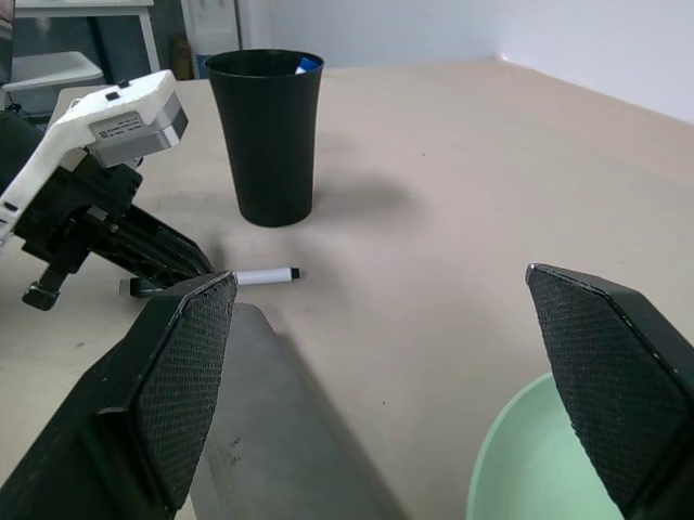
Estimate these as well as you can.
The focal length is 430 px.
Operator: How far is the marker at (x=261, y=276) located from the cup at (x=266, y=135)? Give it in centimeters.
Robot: 9.4 centimeters
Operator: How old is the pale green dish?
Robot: I can't tell the dish's age from the photo.
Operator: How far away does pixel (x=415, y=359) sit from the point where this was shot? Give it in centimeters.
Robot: 23.0 centimeters
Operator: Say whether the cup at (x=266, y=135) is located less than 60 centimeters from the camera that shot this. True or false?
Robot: true
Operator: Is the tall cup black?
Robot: Yes, the tall cup is black.
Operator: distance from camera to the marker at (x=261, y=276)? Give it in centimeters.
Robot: 27.7 centimeters
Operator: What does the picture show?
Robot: Two black gripper fingers reach over a pale tabletop with a tall black cup, a white marker with a dark tip, a pale green dish, a flat grey object and another black and white robotic device on the left.
